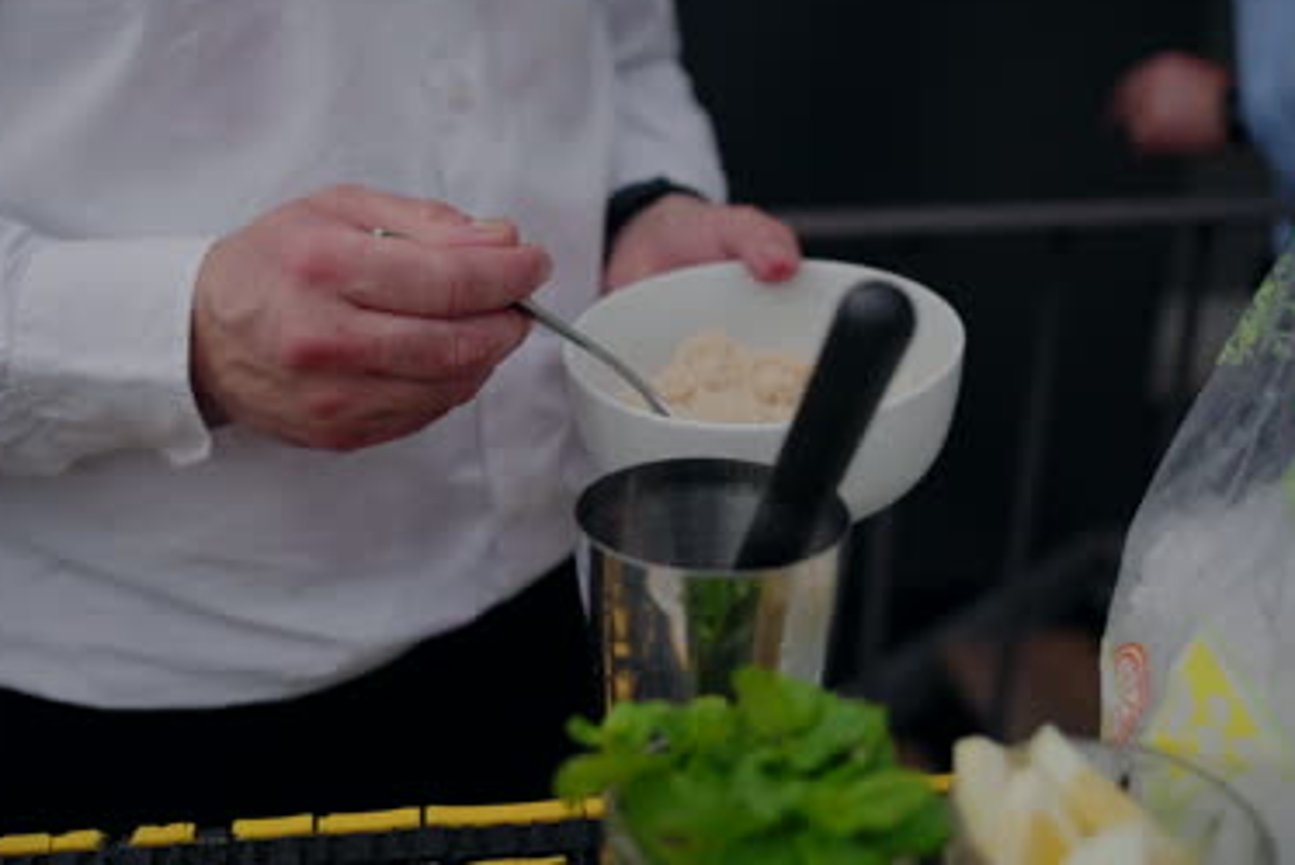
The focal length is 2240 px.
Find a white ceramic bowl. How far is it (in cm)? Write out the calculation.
Location: (779, 328)
Opposite edges: (564, 356), (956, 387)
Span in the image = √((956 - 564)² + (387 - 356)²) = 393 px
Real span ≈ 16.2 cm
Depth = focal length × real span / span in the image = 2240 × 16.2 / 393 = 92.3 cm
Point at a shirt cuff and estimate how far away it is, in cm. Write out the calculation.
Location: (109, 345)
Opposite edges: (95, 241), (126, 449)
Span in the image = √((126 - 95)² + (449 - 241)²) = 210 px
Real span ≈ 8.0 cm
Depth = focal length × real span / span in the image = 2240 × 8.0 / 210 = 85.3 cm
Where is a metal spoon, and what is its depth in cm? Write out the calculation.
Location: (585, 345)
Opposite edges: (373, 231), (668, 411)
Span in the image = √((668 - 373)² + (411 - 231)²) = 346 px
Real span ≈ 13.2 cm
Depth = focal length × real span / span in the image = 2240 × 13.2 / 346 = 85.5 cm
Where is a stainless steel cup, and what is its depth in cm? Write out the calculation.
Location: (699, 581)
Opposite edges: (578, 522), (828, 630)
Span in the image = √((828 - 578)² + (630 - 522)²) = 272 px
Real span ≈ 8.6 cm
Depth = focal length × real span / span in the image = 2240 × 8.6 / 272 = 70.8 cm
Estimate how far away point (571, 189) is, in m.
0.992
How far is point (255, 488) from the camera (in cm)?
93.4
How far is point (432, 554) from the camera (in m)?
0.984
